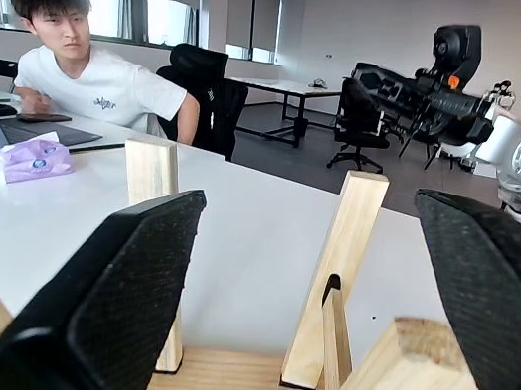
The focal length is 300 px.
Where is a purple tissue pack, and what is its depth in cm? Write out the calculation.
Location: (38, 158)
Edges: (27, 141), (34, 179)
Apparent size = √((34 - 27)² + (179 - 141)²) = 39 px
True size ≈ 8.1 cm
Distance = focal length · true size / apparent size = 300 · 8.1 / 39 = 62.3 cm
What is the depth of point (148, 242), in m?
0.066
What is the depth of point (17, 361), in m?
0.039
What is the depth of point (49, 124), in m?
0.954
